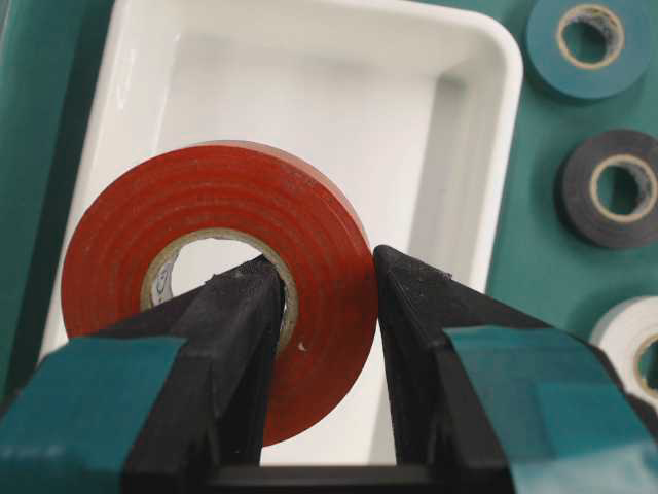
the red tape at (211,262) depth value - 39.2 cm
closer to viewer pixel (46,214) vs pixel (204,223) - pixel (204,223)
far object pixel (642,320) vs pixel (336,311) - pixel (642,320)
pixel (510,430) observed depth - 7.3 cm
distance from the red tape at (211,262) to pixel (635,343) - 24.6 cm
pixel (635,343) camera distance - 36.0 cm
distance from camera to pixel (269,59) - 40.0 cm
